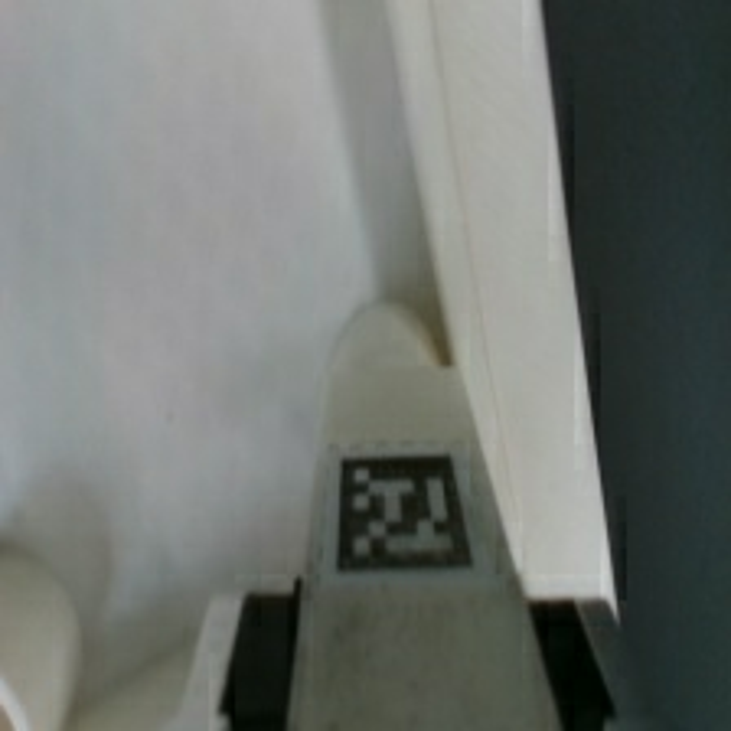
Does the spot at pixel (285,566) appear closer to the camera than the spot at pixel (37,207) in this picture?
No.
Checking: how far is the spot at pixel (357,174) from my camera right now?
0.134 m.
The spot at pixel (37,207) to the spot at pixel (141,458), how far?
0.045 m.
